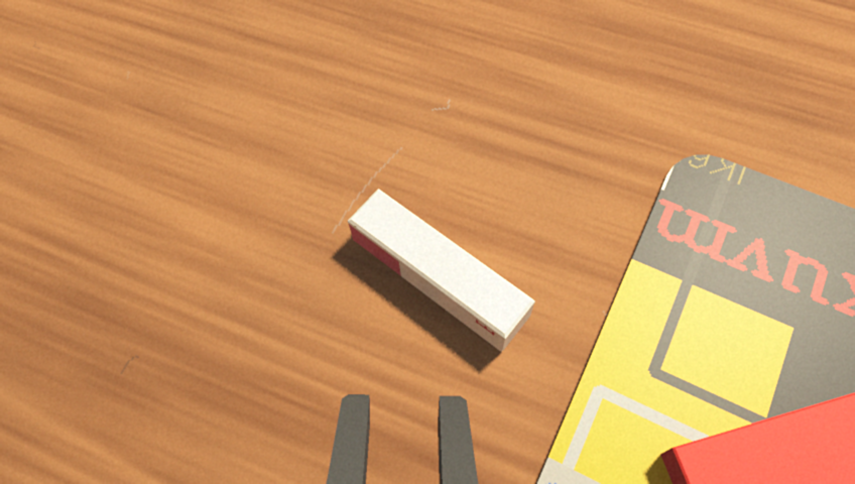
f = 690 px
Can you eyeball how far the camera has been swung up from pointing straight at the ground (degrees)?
~26°

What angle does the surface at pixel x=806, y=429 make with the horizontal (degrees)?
~0°

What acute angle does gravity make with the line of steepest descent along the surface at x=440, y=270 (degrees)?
~90°

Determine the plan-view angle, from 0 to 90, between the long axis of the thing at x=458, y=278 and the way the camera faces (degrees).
~47°

